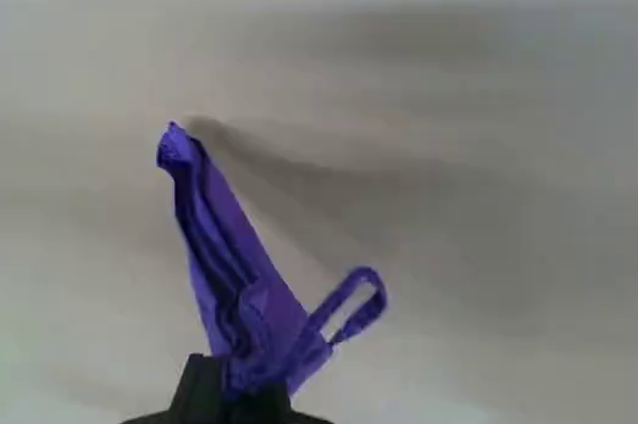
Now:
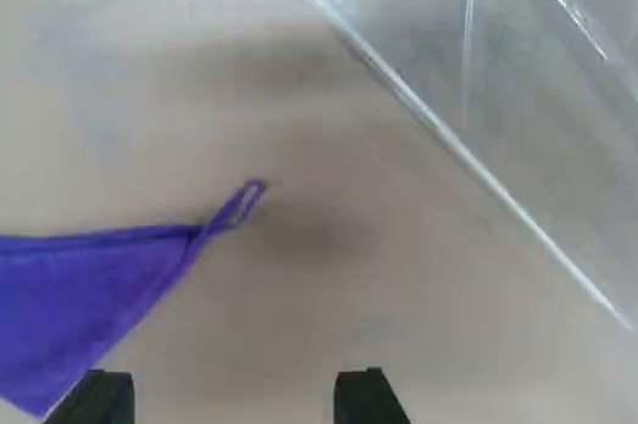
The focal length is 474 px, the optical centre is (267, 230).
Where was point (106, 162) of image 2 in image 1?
out of view
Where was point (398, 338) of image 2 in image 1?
out of view
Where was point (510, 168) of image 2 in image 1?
out of view
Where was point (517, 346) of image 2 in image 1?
out of view
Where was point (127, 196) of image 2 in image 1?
out of view
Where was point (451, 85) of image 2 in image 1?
out of view
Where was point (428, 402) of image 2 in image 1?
out of view
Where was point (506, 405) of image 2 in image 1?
out of view
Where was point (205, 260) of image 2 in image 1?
out of view
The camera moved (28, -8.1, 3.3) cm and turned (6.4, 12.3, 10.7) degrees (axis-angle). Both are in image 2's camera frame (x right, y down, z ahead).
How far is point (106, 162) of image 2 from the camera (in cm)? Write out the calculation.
In image 1: out of view, so can't triangulate
Depth by eye: about 28.4 cm
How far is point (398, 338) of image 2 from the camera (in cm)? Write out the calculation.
In image 1: out of view, so can't triangulate
Depth by eye: about 33.3 cm
